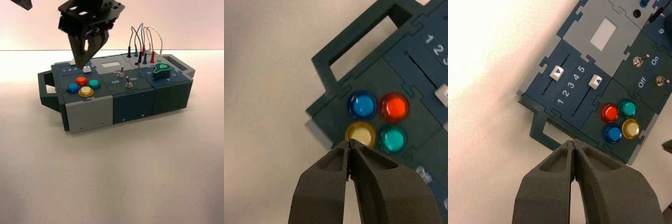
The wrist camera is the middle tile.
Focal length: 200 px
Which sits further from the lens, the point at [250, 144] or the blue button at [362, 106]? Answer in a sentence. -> Depth comparison of the blue button at [362, 106] and the point at [250, 144]: the farther is the point at [250, 144].
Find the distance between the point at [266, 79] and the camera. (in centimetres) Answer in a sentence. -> The point at [266, 79] appears at a camera distance of 30.1 cm.
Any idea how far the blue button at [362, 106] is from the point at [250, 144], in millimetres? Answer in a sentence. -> From the blue button at [362, 106] to the point at [250, 144] it is 197 mm.
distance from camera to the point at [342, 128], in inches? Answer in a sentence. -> The camera is separated from the point at [342, 128] by 8.3 in.
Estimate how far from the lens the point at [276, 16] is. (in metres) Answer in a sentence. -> The point at [276, 16] lies at roughly 0.297 m from the camera.
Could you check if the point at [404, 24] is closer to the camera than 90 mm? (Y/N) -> N
